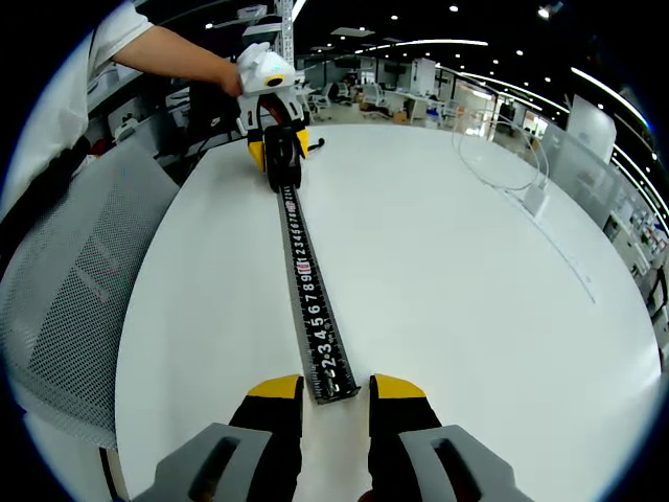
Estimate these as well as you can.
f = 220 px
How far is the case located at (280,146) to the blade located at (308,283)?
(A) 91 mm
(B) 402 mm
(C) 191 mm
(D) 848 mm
C
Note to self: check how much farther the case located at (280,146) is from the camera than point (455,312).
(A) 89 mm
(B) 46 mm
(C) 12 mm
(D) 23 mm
A
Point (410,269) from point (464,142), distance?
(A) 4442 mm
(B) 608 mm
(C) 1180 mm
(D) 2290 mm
B
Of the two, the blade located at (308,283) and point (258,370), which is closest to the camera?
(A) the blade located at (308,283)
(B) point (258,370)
B
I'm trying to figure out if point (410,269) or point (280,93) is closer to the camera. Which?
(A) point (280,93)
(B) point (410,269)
B
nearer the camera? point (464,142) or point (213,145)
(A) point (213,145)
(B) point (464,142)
B
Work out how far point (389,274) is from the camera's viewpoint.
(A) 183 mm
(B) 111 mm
A
